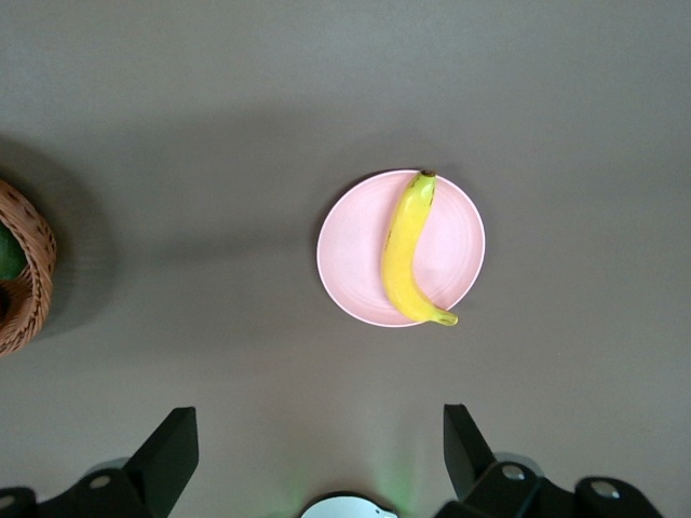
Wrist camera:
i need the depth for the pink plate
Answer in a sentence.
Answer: It's about 50 centimetres away.
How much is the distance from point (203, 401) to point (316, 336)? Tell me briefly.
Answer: Best guess: 19 centimetres.
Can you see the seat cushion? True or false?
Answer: False.
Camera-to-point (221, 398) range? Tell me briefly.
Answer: Roughly 59 centimetres.
